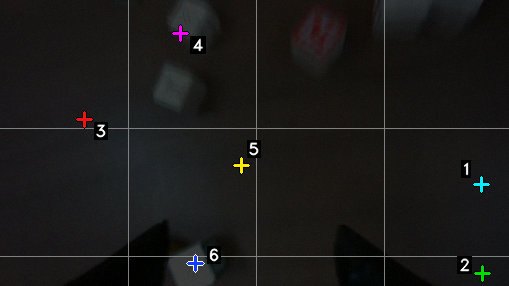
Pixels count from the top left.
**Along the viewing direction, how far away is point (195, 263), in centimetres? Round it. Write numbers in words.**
Nineteen centimetres.

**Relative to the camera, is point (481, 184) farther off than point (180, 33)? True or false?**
False.

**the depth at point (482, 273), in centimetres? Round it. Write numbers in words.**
Seventeen centimetres.

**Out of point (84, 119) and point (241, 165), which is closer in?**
Point (241, 165).

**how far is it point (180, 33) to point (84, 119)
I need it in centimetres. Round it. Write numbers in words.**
Fourteen centimetres.

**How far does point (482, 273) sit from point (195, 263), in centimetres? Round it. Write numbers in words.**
Twenty centimetres.

